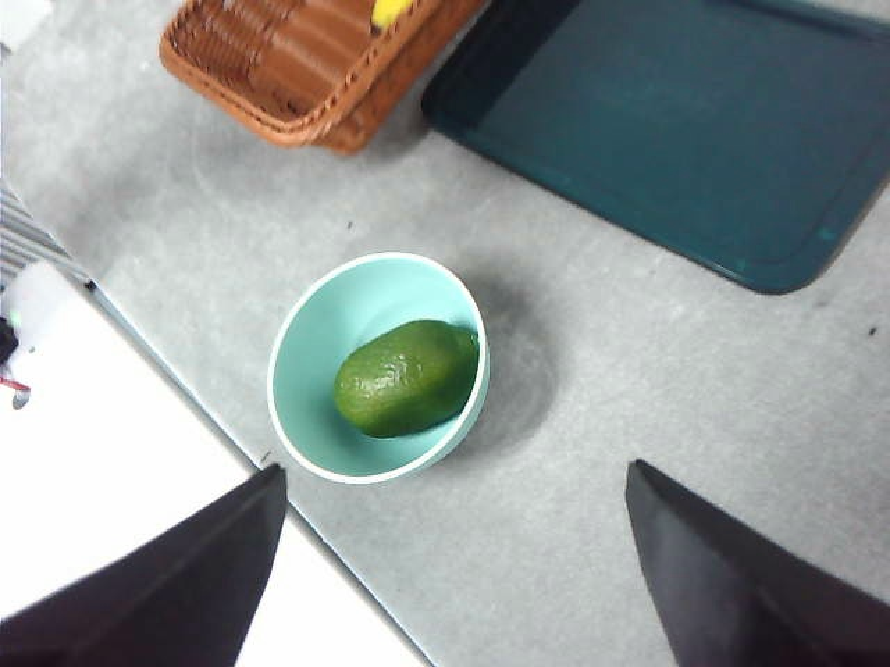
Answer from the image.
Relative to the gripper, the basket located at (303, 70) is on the left.
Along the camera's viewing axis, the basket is 47 cm out.
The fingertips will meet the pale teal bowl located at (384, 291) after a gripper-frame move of 4 cm left, 4 cm down and 24 cm forward.
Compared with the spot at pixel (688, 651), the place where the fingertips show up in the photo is higher.
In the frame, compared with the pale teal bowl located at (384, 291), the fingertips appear lower.
